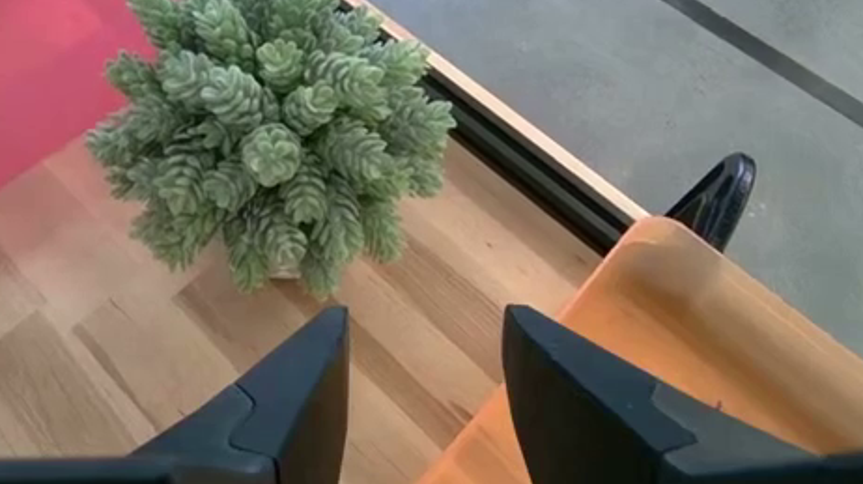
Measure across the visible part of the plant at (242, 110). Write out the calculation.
Physical size ≈ 14.8 cm
Edges: (108, 78), (441, 157)
Apparent size = sqrt((441 - 108)^2 + (157 - 78)^2) = 342 px
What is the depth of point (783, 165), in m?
1.439
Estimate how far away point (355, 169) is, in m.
0.232
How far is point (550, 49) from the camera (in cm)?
156.2
